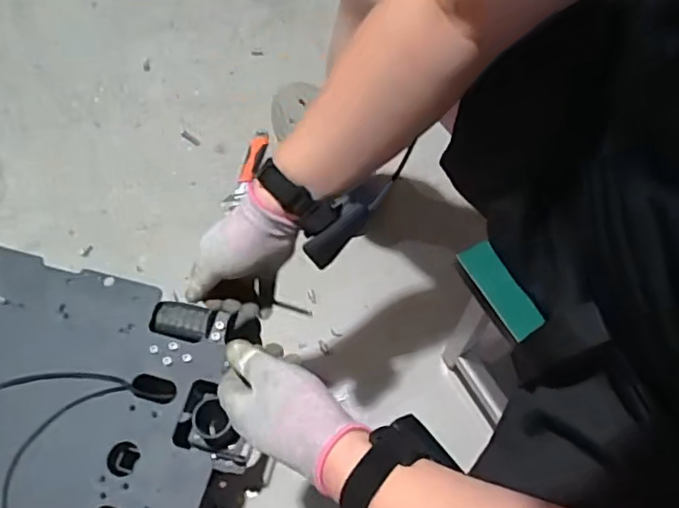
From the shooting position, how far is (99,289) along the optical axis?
31.60 inches

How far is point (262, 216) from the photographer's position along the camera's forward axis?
55.5 cm

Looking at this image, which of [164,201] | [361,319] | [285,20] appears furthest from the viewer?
[285,20]

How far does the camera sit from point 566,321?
0.45 meters

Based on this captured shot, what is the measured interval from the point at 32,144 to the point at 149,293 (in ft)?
1.67

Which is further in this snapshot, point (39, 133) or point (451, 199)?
point (39, 133)

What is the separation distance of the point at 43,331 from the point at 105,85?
1.843 ft

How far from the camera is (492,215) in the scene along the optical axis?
0.62m

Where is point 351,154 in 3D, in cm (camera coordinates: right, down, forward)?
(1.0, -8.5, 51.0)

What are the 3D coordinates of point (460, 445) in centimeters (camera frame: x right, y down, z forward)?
(16.9, 26.8, 83.4)

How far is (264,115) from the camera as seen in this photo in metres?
1.12

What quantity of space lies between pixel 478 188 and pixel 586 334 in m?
0.22

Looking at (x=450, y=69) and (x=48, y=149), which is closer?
(x=450, y=69)

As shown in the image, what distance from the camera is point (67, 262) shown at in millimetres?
1000

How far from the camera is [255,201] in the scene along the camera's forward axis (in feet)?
1.83

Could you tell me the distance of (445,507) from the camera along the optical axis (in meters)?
0.36

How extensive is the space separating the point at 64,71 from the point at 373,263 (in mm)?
712

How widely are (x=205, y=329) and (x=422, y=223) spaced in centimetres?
42.3

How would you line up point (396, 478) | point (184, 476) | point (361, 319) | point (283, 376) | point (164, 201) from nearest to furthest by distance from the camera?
point (396, 478) < point (283, 376) < point (184, 476) < point (361, 319) < point (164, 201)

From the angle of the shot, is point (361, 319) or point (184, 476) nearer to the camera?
point (184, 476)

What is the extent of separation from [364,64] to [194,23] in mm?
847

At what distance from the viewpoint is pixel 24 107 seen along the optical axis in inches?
44.97

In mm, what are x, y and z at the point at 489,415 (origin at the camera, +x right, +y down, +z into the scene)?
(214, 230, 850)
